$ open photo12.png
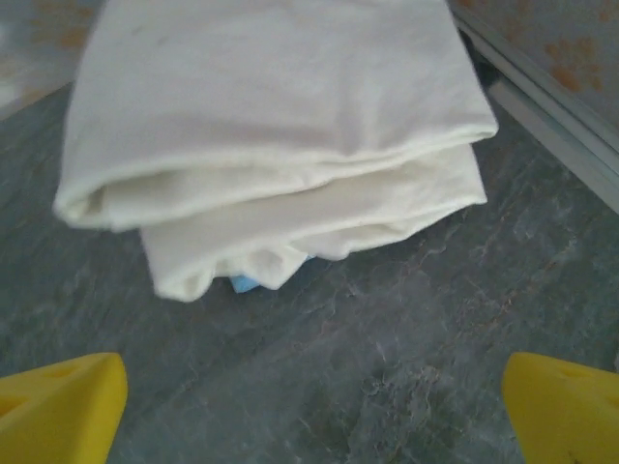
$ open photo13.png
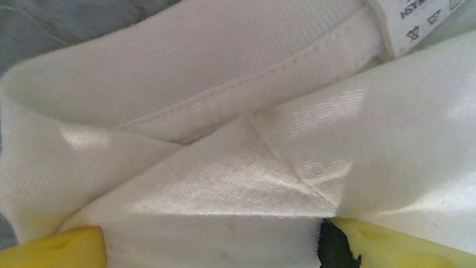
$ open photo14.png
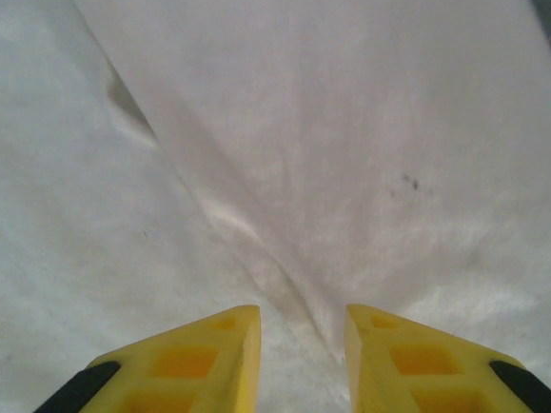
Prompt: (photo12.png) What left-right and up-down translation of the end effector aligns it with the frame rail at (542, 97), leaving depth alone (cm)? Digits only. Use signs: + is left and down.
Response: -18.7, -3.5

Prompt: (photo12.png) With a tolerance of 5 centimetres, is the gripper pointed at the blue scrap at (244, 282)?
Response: Nope

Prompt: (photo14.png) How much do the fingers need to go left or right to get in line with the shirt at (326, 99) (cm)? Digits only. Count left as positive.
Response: -0.8

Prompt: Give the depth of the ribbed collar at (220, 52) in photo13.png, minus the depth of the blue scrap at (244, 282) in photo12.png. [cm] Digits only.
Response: -15.1

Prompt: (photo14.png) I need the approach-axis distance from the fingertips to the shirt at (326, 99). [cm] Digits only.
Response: 5.2

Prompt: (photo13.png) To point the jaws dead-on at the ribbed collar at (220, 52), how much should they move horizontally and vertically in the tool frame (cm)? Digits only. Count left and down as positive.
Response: -0.2, -4.7

